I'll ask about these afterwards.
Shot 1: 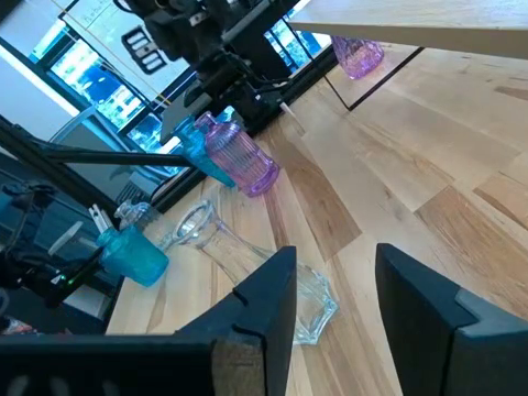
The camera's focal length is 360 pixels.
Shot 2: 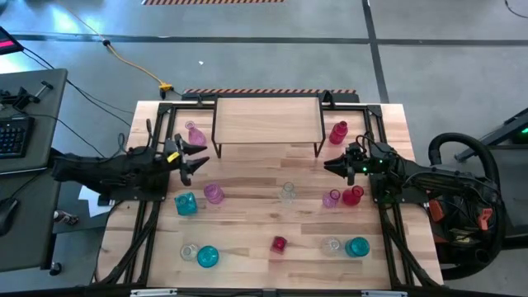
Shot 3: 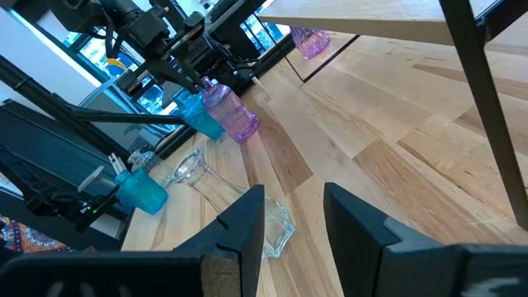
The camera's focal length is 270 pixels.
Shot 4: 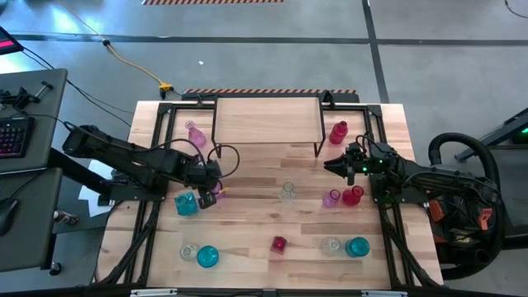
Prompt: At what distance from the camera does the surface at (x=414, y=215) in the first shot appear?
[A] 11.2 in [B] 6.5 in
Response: A

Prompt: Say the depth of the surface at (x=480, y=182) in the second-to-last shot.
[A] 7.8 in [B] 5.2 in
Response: A

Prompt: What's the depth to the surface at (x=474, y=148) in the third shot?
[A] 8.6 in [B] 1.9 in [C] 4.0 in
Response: A

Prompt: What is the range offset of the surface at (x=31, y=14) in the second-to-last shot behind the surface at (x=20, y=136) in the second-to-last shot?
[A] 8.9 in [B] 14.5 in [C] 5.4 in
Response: B

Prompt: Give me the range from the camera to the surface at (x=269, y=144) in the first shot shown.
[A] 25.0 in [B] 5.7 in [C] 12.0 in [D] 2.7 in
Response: A

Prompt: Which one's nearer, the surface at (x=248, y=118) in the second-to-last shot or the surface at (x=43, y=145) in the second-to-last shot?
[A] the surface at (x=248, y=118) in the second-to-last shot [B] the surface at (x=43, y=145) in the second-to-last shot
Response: A

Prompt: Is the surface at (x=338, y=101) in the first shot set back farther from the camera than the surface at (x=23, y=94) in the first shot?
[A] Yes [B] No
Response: B

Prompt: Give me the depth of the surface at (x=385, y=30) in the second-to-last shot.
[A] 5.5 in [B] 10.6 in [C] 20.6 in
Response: A

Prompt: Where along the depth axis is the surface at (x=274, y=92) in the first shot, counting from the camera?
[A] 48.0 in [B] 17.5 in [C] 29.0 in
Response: C

